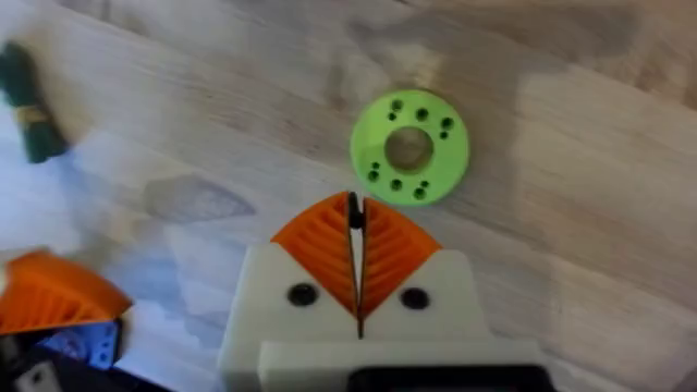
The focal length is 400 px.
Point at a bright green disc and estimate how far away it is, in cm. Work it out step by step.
Location: (410, 108)
Edge pixels: (351, 148), (468, 148)
Size in the image = 468 − 351 = 117 px
Real size ≈ 8.8 cm
Distance from the camera = focal length × real size ÷ size in the image = 400 × 8.8 ÷ 117 = 30.1 cm
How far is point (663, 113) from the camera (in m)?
0.29
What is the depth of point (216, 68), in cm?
31.8
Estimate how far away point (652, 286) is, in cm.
32.8
